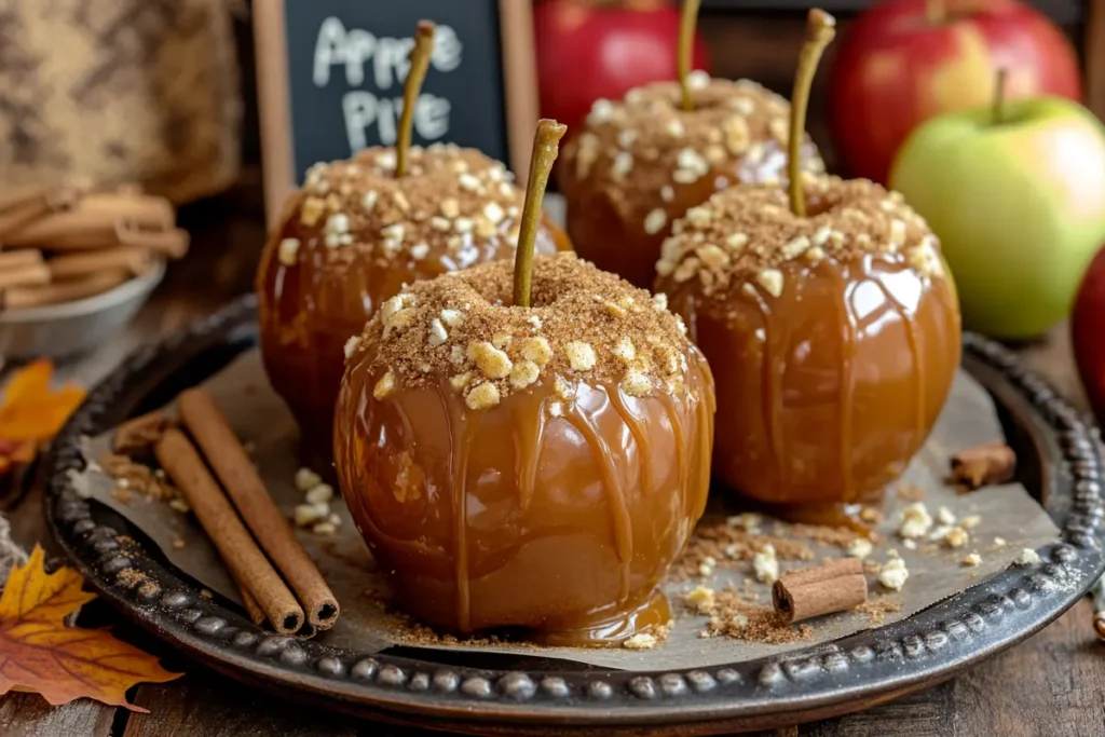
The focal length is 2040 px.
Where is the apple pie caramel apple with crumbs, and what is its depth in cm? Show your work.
Pixel: (524, 444)
Edge pixels: (543, 121), (556, 642)
Apparent size = sqrt((556 - 543)**2 + (642 - 121)**2) = 521 px
Actual size ~ 10.9 cm
Distance = focal length * actual size / apparent size = 2040 * 10.9 / 521 = 42.7 cm
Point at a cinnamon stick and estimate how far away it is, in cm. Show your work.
Pixel: (257, 504)
Edge pixels: (186, 392), (331, 626)
Apparent size = sqrt((331 - 186)**2 + (626 - 392)**2) = 275 px
Actual size ~ 6.4 cm
Distance = focal length * actual size / apparent size = 2040 * 6.4 / 275 = 47.5 cm
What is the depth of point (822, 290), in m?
0.466
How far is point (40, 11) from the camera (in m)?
0.631
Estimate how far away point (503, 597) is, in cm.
42.9
